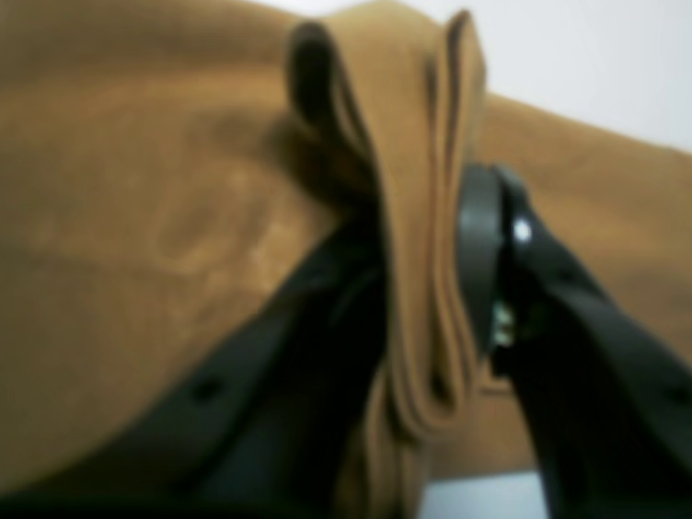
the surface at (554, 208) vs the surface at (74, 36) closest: surface at (74, 36)
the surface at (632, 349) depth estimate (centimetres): 6
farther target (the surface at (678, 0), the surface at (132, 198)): surface at (678, 0)
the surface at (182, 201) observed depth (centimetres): 15
